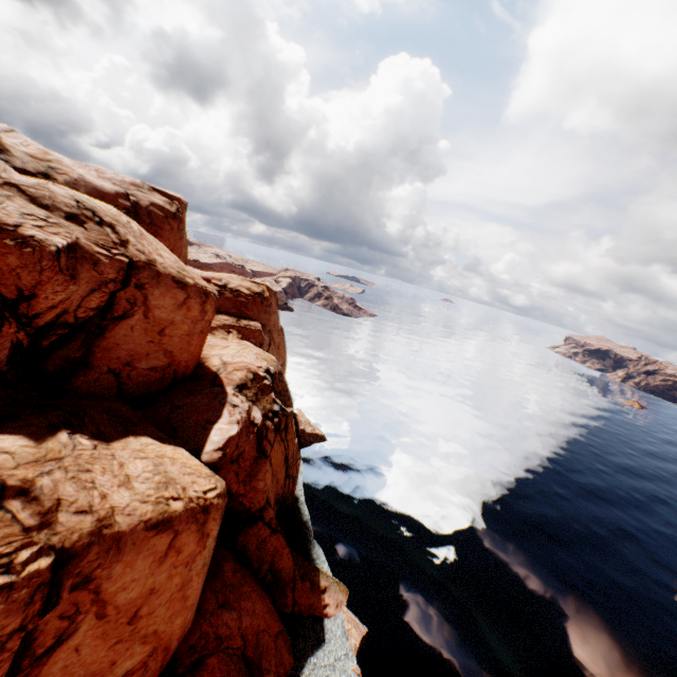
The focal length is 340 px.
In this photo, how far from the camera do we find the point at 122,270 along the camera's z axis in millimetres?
20562

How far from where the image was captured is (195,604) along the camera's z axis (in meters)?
17.9

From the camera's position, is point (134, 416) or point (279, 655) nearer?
point (134, 416)

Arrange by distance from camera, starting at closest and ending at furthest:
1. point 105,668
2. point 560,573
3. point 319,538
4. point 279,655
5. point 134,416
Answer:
point 105,668 → point 134,416 → point 279,655 → point 319,538 → point 560,573

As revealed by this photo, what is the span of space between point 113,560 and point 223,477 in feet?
30.0

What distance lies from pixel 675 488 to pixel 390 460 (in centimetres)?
6032

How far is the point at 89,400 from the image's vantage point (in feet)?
60.7

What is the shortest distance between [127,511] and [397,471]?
3925 centimetres

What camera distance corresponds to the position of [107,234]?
20.8 metres

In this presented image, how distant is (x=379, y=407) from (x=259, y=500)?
43642 mm

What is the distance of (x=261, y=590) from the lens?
2355 cm

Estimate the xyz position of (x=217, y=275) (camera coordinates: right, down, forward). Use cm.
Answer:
(-1688, -877, 4719)

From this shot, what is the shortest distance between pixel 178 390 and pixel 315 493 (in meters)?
21.6

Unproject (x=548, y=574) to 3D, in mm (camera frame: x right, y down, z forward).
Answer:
(22661, 25515, 36531)

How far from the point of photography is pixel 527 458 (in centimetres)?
6144

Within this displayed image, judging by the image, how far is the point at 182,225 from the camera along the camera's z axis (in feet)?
105

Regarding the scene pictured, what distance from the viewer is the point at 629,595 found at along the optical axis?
120 feet

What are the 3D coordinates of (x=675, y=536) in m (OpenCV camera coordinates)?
(49.24, 28.99, 49.47)

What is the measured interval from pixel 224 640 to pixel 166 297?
69.4ft

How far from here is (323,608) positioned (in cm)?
2633

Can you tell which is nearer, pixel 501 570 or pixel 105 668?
pixel 105 668

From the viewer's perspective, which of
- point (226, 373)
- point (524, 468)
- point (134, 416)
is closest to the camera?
point (134, 416)

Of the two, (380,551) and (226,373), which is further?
(380,551)
